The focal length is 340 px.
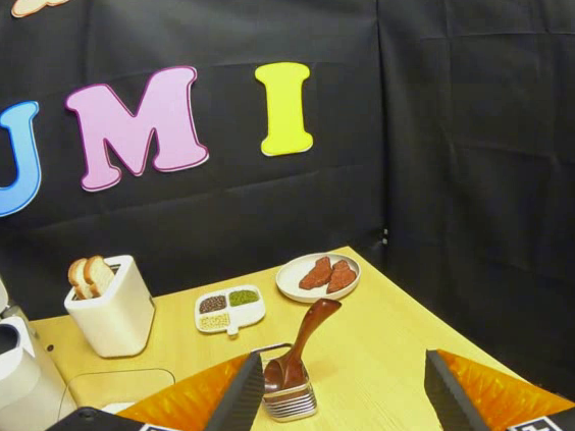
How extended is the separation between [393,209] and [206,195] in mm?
653

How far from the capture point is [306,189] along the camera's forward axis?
1.022 meters

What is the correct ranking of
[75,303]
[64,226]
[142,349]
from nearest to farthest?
[75,303], [142,349], [64,226]

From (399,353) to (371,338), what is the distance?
0.215ft

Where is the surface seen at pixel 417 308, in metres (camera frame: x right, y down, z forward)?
(0.255, 0.213, 0.594)

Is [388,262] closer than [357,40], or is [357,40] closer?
[357,40]

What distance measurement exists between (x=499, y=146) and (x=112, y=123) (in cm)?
104.7

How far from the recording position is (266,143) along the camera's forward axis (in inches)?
37.03

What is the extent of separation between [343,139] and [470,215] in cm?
48.7

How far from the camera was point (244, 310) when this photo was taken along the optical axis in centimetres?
69.3

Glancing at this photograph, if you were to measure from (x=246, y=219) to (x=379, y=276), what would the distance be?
1.445 feet

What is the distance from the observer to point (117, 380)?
0.508 metres

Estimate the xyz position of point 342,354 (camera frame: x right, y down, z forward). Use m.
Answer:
(0.087, 0.275, 0.519)

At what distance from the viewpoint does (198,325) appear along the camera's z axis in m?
0.656

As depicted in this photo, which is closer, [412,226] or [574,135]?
[574,135]

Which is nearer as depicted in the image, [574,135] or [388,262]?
[574,135]

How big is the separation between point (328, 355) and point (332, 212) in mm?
630

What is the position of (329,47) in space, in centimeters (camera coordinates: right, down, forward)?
(11.7, -62.0, 92.9)

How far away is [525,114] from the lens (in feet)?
2.075

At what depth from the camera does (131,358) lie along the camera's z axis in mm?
578

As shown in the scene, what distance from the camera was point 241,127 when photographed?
2.964 ft

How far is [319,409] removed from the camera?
0.408 meters

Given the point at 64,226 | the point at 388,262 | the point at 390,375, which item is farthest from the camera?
the point at 388,262
